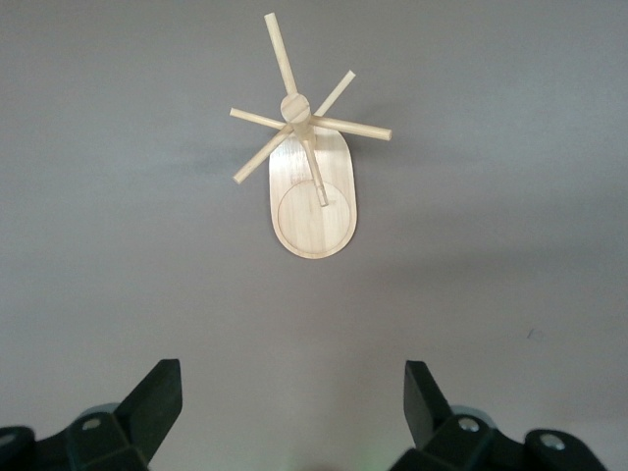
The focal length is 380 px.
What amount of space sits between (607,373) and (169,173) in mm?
828

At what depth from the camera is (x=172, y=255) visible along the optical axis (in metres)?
0.64

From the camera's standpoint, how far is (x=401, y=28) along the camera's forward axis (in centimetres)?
58.2

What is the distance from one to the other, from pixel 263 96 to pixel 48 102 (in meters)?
0.35

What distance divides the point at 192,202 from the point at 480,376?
1.903ft

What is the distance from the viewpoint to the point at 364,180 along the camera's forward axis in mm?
617

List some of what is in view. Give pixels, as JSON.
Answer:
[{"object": "rack", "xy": [312, 191]}]

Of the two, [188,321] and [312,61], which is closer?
[312,61]

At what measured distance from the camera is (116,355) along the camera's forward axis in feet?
2.21

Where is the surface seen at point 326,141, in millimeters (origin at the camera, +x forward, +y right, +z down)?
(597, 14, -154)

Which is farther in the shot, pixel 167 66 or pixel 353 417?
pixel 353 417

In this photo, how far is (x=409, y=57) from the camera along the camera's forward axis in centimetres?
58.8

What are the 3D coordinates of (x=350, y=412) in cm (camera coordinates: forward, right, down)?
(68.2, 6.1, 31.2)

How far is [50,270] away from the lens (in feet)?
2.13

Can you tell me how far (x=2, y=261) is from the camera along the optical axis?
0.65 metres

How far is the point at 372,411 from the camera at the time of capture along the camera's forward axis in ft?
2.24

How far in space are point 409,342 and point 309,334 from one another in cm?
17.4

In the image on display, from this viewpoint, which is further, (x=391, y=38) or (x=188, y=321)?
(x=188, y=321)
